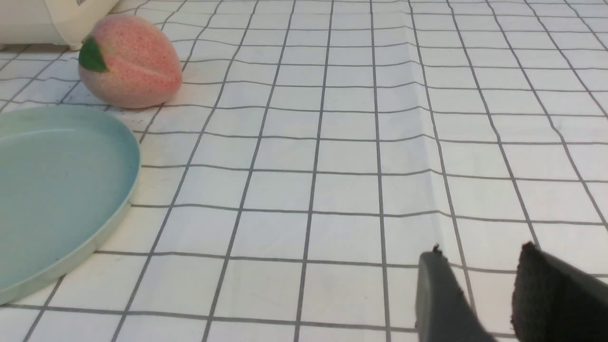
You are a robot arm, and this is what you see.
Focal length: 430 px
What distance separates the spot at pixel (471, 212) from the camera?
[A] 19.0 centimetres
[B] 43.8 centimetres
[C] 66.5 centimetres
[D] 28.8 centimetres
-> D
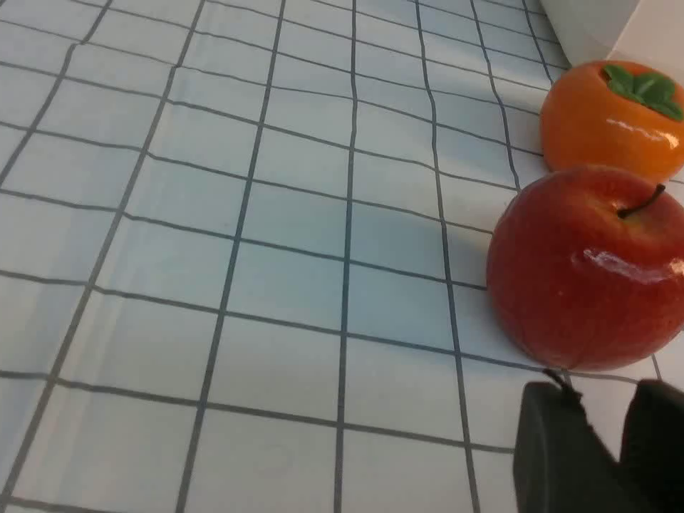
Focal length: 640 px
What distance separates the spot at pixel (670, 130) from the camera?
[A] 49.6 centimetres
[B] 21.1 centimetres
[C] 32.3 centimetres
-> C
